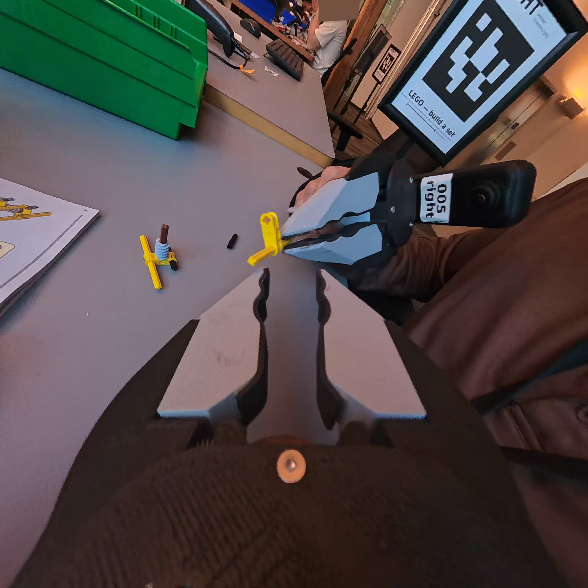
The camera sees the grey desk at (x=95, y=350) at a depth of 14.9 cm.
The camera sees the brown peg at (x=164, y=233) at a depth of 18.3 cm.
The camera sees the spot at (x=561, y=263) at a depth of 21.6 cm.
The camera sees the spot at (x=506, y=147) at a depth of 480.5 cm.
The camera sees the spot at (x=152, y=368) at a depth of 7.5 cm.
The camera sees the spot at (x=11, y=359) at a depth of 12.9 cm.
